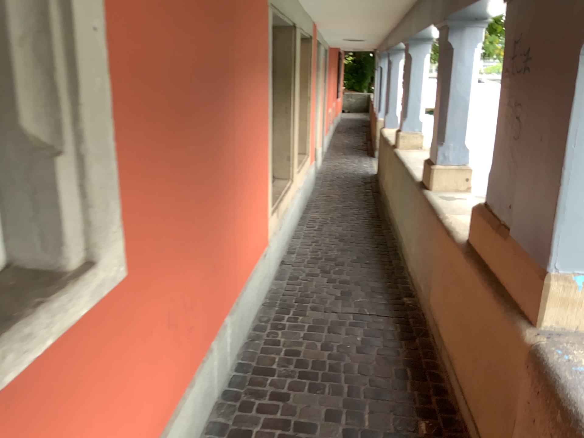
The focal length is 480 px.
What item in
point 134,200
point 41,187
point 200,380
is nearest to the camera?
point 41,187

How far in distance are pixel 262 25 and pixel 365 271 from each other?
203 cm

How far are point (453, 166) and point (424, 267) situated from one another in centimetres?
72

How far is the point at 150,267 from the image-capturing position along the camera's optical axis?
146 centimetres

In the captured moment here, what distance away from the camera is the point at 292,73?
475 centimetres

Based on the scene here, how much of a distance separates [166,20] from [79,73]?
481 mm

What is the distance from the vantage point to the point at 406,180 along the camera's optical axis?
170 inches

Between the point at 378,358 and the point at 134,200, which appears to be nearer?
the point at 134,200

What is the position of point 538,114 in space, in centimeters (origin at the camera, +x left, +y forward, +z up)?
(-81, 157, 34)

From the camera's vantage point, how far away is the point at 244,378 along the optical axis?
240 cm

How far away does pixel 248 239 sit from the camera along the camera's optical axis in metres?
2.84

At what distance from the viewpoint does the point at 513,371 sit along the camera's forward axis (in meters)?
1.55

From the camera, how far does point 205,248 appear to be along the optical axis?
6.51ft

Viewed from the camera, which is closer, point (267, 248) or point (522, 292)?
point (522, 292)

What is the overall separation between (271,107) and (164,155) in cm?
250

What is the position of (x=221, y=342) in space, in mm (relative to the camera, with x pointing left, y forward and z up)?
(310, 2271, -578)

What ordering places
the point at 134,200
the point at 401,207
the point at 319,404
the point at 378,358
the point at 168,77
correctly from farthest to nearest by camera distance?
the point at 401,207, the point at 378,358, the point at 319,404, the point at 168,77, the point at 134,200

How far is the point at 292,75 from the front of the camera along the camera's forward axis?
475cm

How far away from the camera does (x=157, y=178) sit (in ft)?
4.82

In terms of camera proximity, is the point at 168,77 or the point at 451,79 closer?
the point at 168,77

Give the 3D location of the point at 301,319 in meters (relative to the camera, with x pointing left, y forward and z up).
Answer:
(-0.09, 3.04, -0.63)

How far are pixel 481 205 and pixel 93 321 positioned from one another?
178 centimetres

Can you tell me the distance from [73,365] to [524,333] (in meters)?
1.31
